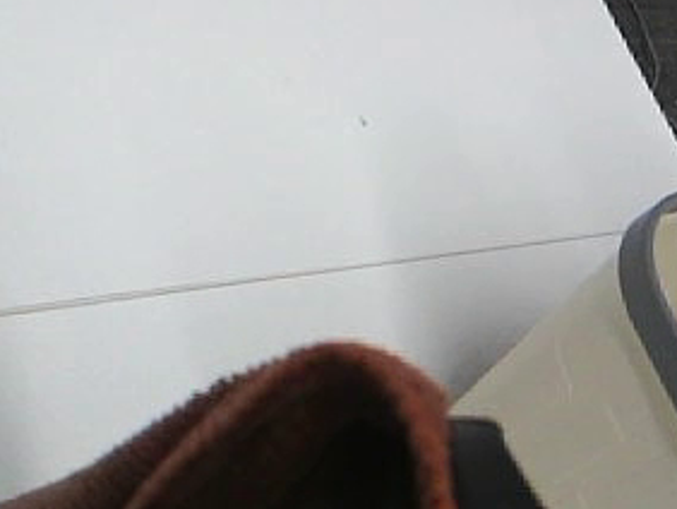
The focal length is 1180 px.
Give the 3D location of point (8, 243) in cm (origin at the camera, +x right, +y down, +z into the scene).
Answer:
(-15.4, -0.6, 56.9)

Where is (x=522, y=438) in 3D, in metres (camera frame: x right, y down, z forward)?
(0.081, 0.081, 0.525)

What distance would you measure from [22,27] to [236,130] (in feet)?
0.408

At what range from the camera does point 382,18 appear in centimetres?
77.3

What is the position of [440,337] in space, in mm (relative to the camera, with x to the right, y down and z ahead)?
(57, 46, 662)

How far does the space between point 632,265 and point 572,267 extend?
29.2 centimetres

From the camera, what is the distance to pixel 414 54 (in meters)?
0.769

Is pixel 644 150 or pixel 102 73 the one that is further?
pixel 644 150

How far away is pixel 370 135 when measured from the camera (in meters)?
0.713

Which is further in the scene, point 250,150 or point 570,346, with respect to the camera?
point 250,150

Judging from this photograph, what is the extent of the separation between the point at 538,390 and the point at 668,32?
197.1 cm

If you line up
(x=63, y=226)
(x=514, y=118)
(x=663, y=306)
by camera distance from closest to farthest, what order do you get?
(x=663, y=306) < (x=63, y=226) < (x=514, y=118)

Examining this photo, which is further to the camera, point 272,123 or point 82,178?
point 272,123

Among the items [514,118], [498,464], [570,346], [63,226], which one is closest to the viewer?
[498,464]

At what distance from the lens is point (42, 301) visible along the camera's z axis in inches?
22.13

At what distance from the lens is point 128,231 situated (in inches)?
23.67

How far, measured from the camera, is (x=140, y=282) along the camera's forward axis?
23.28 inches

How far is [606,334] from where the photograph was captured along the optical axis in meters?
0.466

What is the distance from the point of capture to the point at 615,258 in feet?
1.540

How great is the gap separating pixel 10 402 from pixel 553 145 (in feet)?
1.345

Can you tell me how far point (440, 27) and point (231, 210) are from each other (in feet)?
0.790

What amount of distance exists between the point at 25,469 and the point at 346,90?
12.25 inches

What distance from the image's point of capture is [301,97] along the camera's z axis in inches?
27.67
